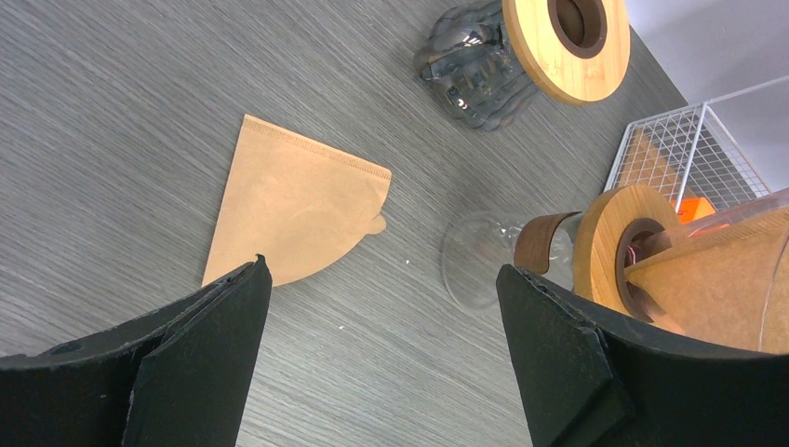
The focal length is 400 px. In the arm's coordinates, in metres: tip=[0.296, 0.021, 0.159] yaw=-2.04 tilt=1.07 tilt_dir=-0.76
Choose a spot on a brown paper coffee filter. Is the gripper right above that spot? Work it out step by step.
Brown paper coffee filter: pixel (305, 191)
Spot straight below the gripper: (293, 274)
Gap right in the image ~ 0.008 m
Gap up in the image ~ 0.057 m
Image right, in the arm's axes = (cos(yaw), sin(yaw)) = (cos(-2.04), sin(-2.04)) = (-0.452, -0.892)
Image up, in the arm's axes = (-sin(yaw), cos(yaw)) = (0.892, -0.452)
Move = gap right * image right + gap up * image up = 0.008 * (-0.452, -0.892) + 0.057 * (0.892, -0.452) = (0.047, -0.033) m
Target = tip + move = (0.296, 0.021) + (0.047, -0.033) = (0.343, -0.012) m
Length of the move = sqrt(0.047**2 + (-0.033)**2) = 0.057 m
Lined up (within 0.02 m)? 0.057 >= 0.02, so no
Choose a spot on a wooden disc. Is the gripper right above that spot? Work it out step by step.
Wooden disc: pixel (568, 33)
Spot straight below the gripper: (293, 274)
Gap right in the image ~ 0.166 m
Gap up in the image ~ 0.170 m
Image right, in the arm's axes = (cos(yaw), sin(yaw)) = (cos(-2.04), sin(-2.04)) = (-0.452, -0.892)
Image up, in the arm's axes = (-sin(yaw), cos(yaw)) = (0.892, -0.452)
Move = gap right * image right + gap up * image up = 0.166 * (-0.452, -0.892) + 0.170 * (0.892, -0.452) = (0.077, -0.225) m
Target = tip + move = (0.296, 0.021) + (0.077, -0.225) = (0.373, -0.204) m
Length of the move = sqrt(0.077**2 + (-0.225)**2) = 0.238 m
Lined up (within 0.02 m)? 0.238 >= 0.02, so no
